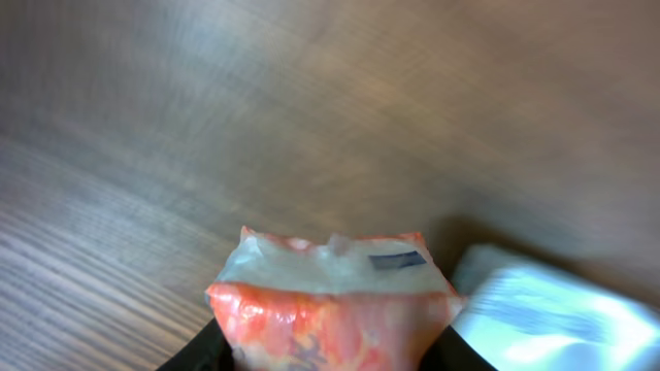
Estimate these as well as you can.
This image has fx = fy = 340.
Estimate the extra distance from the camera to the surface at (189, 260) compared with the surface at (586, 35). Use centimetres. A rough figure will do. Number only.
3
Estimate depth: the surface at (343, 86). Use centimetres. A rough figure will do. Number only.
15
Could you work out the distance between the surface at (125, 142) and the surface at (189, 260)? Use centimetres. A rough figure will do. Number only.
7
I'd like the distance from the camera to the surface at (125, 142). Use centimetres. A rough figure will do. Number only.
16
Distance of the surface at (199, 144) from the lens? Use centimetres. A rough figure will do. Number only.
16
Depth reading at the surface at (520, 276)? Use centimetres. A rough figure will do. Number only.
16
Next, the distance between the surface at (586, 35) and the surface at (520, 276). Use centimetres. A rough figure will do. Number only.
11
If I'm looking through this camera, how far away is the surface at (580, 295)? Use centimetres. A rough figure will do. Number only.
16
